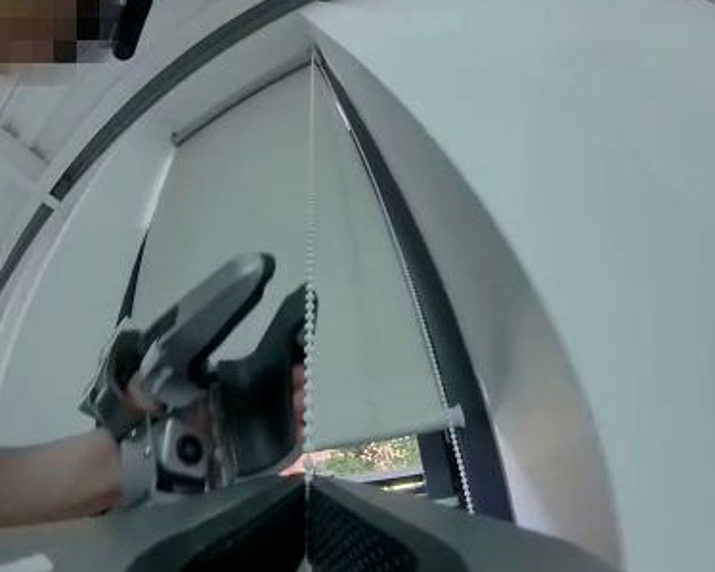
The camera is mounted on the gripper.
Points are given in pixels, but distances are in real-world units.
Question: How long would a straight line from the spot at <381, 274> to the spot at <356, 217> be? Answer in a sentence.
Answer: The segment joining the spot at <381, 274> and the spot at <356, 217> has a length of 13.2 centimetres.

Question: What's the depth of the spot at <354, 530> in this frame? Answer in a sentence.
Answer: The distance from the camera to the spot at <354, 530> is 6.8 centimetres.

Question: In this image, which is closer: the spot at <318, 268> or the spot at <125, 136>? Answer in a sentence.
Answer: Between the spot at <318, 268> and the spot at <125, 136>, the one more in the foreground is the spot at <318, 268>.

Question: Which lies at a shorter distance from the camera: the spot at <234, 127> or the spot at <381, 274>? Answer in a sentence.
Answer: Between the spot at <234, 127> and the spot at <381, 274>, the one more in the foreground is the spot at <381, 274>.

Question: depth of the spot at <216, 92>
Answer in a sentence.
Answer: The camera depth at the spot at <216, 92> is 106.7 centimetres.

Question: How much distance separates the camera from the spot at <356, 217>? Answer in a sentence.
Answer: The spot at <356, 217> has a depth from the camera of 50.0 centimetres.

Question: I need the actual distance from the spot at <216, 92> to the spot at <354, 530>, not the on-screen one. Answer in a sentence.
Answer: The spot at <216, 92> and the spot at <354, 530> sit about 147.1 centimetres from each other.

